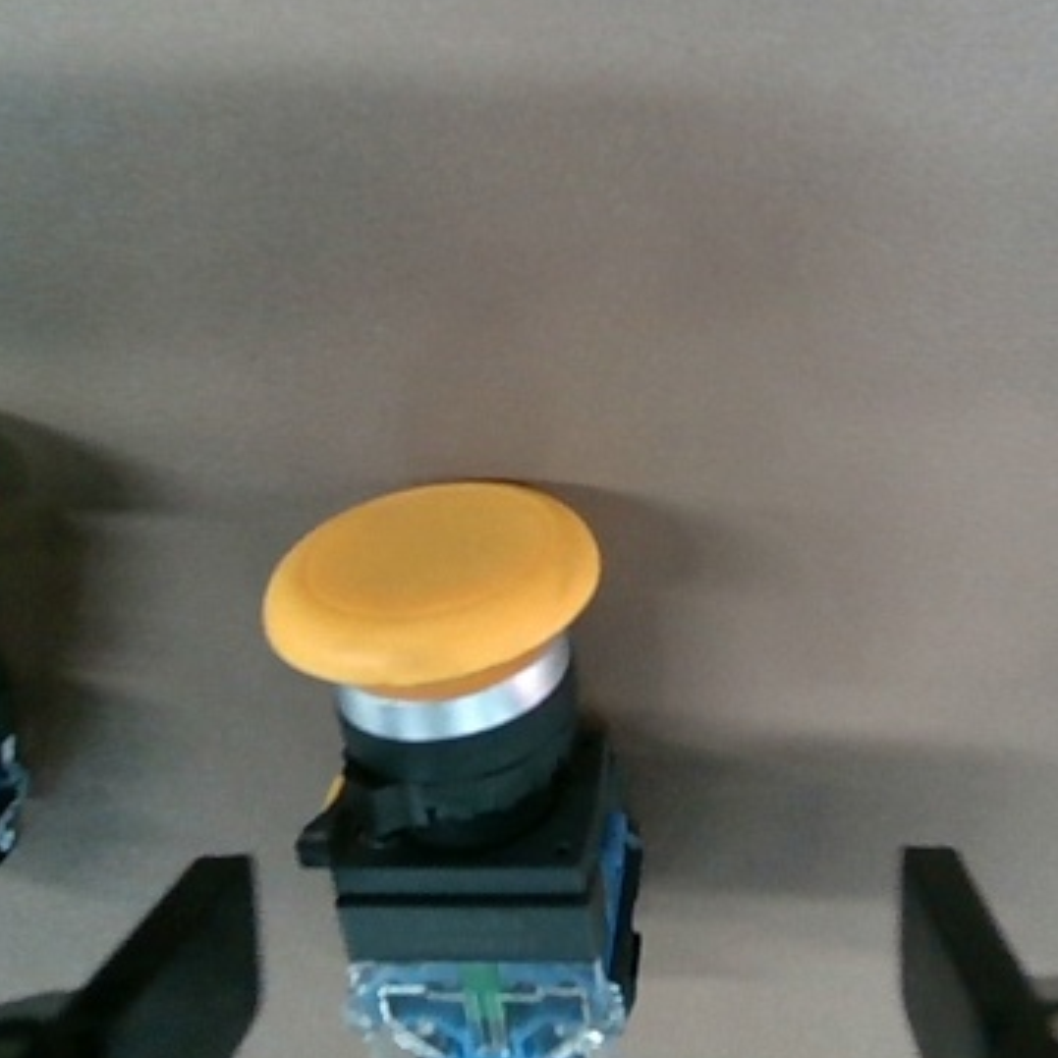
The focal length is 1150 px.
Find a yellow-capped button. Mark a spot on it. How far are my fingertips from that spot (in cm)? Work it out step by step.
Where the fingertips would meet: pixel (583, 880), depth ≈ 16.4 cm
Yellow-capped button: pixel (425, 590), depth ≈ 12.9 cm
Forward = object depth − fingertip depth = 12.9 − 16.4 = -3.5 cm
Right of the fingertips ≈ -1.5 cm
Down from the fingertips ≈ -4.6 cm
Distance = √(forward² + right² + down²) = √((-3.5)² + (-1.5)² + (-4.6)²) = 6.0 cm
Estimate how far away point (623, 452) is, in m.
0.148
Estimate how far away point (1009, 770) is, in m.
0.162
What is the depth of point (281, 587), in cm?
13.1
